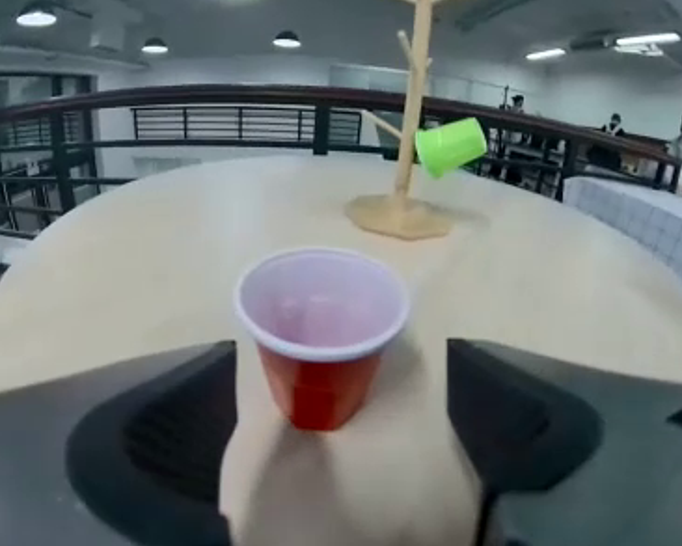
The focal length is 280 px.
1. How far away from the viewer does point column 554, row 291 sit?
255 mm
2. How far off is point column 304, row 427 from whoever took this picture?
140 mm
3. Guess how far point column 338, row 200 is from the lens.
458 mm
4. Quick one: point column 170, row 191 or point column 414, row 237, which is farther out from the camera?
point column 170, row 191
